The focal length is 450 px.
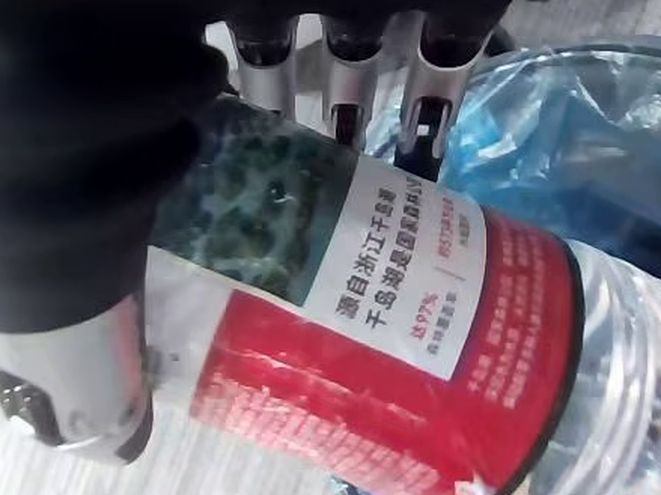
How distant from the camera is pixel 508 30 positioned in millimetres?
503

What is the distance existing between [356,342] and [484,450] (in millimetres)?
33

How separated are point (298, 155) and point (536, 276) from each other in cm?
5.5

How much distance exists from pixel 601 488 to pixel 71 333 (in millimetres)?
99

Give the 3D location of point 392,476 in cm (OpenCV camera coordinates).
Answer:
(1.2, 4.6, 9.7)

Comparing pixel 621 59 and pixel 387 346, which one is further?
pixel 621 59

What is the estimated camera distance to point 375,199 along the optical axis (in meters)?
0.096

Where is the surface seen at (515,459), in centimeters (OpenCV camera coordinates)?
(3.5, 4.0, 9.2)

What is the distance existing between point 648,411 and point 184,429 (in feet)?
2.620

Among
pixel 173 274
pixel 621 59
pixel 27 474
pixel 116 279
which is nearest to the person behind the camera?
pixel 116 279

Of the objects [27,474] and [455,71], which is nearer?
[455,71]

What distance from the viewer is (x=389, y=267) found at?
3.57 inches

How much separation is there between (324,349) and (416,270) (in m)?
0.024

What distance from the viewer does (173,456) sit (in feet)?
2.553

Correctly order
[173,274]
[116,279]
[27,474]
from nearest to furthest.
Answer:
[116,279] < [173,274] < [27,474]

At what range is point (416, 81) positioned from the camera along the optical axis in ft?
0.352

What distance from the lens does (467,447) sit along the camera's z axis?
9.3 cm

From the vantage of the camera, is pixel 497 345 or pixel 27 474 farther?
pixel 27 474

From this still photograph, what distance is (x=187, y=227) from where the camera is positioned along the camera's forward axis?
0.085 meters

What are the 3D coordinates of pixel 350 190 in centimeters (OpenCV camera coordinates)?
(0.4, -1.2, 9.6)

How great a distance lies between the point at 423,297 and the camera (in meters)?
0.091

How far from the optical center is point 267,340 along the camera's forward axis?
8.8cm
